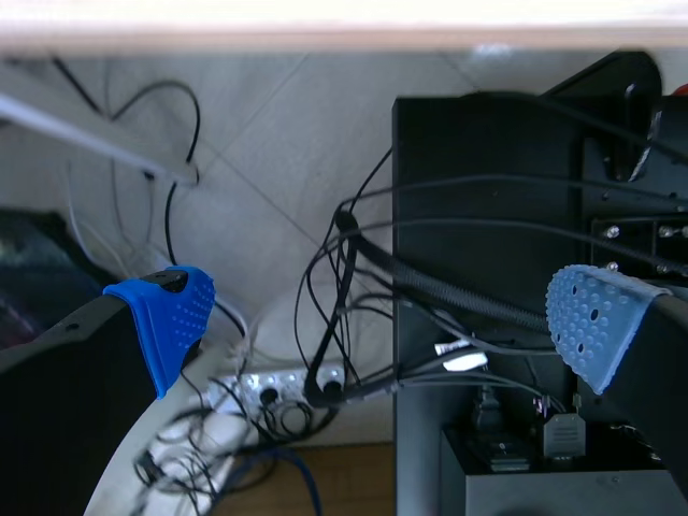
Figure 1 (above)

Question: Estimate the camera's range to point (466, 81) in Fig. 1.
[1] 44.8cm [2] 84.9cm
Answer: 2

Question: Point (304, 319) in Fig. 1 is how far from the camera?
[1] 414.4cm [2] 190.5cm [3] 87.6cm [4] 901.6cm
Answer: 3

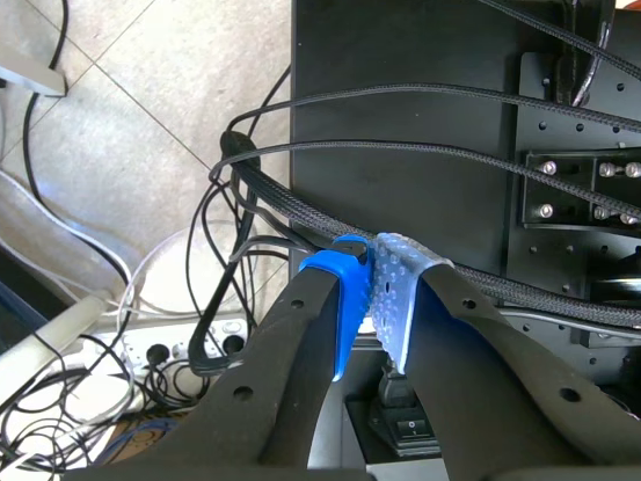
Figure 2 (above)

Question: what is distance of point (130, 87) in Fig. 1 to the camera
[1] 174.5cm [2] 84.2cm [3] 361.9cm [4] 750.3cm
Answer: 2

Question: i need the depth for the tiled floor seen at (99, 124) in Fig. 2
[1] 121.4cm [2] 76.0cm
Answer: 2

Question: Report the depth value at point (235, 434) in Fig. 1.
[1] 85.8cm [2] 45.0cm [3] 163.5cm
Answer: 1

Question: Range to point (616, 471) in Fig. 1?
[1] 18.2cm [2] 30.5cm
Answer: 2

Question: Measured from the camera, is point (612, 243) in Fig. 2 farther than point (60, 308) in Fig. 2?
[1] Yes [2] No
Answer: 2

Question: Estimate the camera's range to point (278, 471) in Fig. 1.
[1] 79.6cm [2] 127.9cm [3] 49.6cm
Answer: 1

